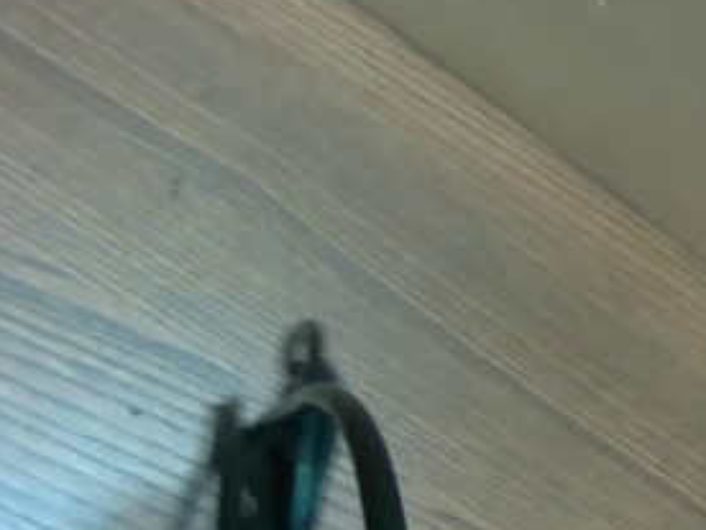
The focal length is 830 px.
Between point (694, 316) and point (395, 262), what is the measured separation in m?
0.222

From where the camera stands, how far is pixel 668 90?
1.599 feet

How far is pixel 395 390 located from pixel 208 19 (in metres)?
0.241

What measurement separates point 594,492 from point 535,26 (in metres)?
0.278

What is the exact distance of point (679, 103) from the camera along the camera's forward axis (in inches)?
19.28

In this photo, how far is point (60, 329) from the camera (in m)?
0.403

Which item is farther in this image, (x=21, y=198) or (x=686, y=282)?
(x=686, y=282)

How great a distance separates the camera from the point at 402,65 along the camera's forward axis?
1.772 feet

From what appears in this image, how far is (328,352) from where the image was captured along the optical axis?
1.463 feet

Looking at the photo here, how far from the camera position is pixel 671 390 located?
0.518m

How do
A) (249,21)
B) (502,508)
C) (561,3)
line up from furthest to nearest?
(249,21), (561,3), (502,508)

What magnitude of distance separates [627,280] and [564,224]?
0.057 metres

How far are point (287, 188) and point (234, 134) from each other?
4.2 cm

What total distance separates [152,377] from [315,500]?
0.100 m

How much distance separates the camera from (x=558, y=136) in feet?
1.815

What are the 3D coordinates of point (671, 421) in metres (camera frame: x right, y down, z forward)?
(0.203, 0.099, 0.509)

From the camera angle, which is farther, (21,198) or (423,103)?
(423,103)

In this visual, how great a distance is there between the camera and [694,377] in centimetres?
52.9

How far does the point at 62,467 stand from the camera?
1.245ft

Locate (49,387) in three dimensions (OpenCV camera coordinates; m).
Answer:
(-0.139, 0.057, 0.390)

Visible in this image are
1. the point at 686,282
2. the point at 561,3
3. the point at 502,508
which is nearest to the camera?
the point at 502,508

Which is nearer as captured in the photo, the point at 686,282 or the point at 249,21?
the point at 249,21

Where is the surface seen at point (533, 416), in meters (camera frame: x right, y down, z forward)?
(0.106, 0.088, 0.475)
